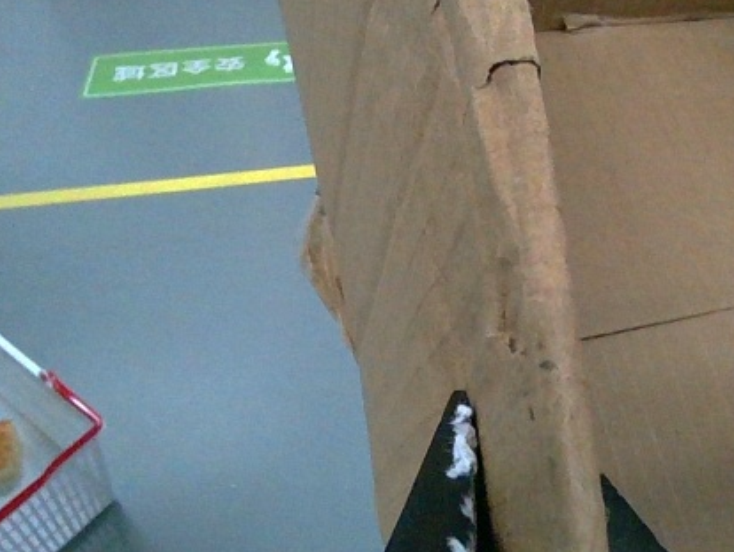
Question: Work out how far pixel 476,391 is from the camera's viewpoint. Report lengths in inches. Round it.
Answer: Approx. 3 inches.

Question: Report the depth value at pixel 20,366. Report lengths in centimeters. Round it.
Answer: Approx. 100 centimeters.

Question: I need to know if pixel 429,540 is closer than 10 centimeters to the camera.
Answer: Yes.

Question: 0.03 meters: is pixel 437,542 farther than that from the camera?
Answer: Yes.

